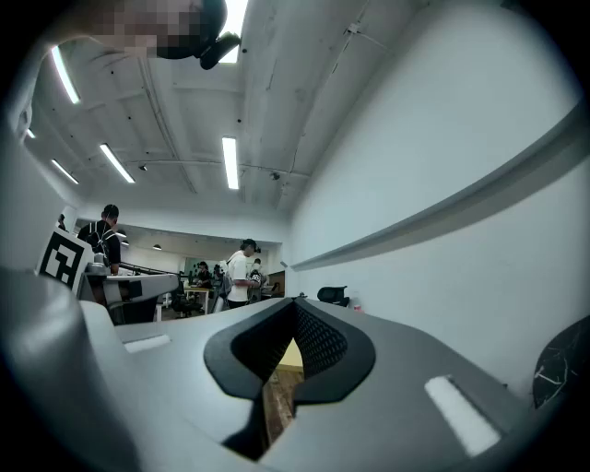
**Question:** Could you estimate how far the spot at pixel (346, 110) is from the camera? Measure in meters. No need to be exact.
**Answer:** 1.37 meters from the camera.

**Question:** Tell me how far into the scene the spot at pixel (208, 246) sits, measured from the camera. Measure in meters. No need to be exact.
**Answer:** 4.83 meters or so.

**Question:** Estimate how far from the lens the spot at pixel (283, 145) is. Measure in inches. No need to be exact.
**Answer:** Somewhere near 85 inches.

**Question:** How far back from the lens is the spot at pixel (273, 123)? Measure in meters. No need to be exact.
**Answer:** Roughly 1.78 meters from the viewpoint.

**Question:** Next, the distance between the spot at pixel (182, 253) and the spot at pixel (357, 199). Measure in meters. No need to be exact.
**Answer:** Roughly 5.93 meters.

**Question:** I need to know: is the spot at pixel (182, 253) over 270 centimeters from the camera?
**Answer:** yes

